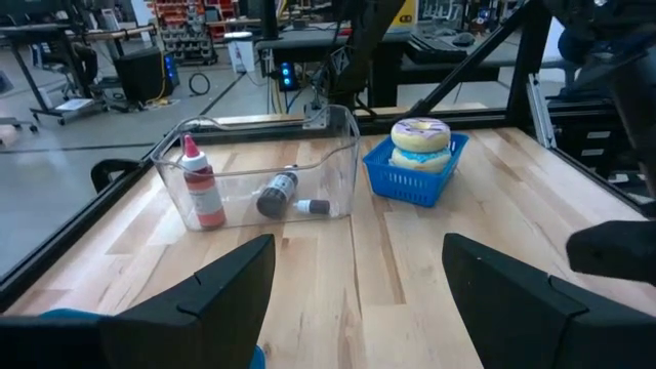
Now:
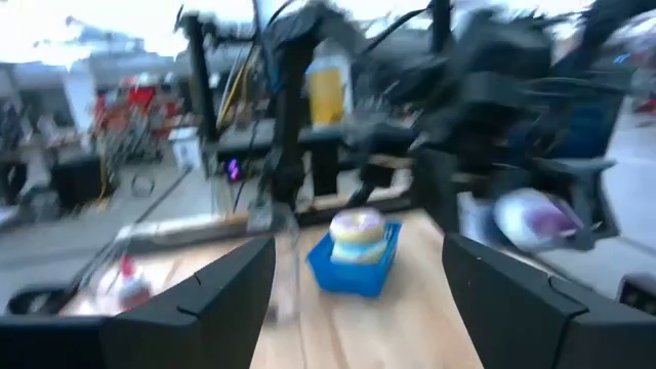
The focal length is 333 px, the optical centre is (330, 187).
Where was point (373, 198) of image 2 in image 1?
[437, 111]
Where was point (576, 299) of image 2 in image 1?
on the gripper
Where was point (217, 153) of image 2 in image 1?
[273, 53]
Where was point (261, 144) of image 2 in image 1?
[321, 44]
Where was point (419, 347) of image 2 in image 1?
hidden
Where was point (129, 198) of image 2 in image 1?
[188, 95]
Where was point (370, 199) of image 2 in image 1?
[433, 111]
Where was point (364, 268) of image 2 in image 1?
[423, 176]
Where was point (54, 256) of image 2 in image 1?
[125, 144]
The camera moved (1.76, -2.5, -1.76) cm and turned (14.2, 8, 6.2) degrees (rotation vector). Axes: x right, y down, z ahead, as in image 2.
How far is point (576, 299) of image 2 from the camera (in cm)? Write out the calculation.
Match in image 1: it moves with the camera, so can't triangulate
Depth by eye ~ 6.3 cm
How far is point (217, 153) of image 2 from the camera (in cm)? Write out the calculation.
Match in image 1: (273, 53)
Lens distortion: small
Without the rotation = (273, 53) rotated by (-14.2, -8, -6.2) degrees = (219, 148)
Parallax in y = 148 - 153 = -5 px, too small to triangulate
Depth by eye ~ 103.1 cm
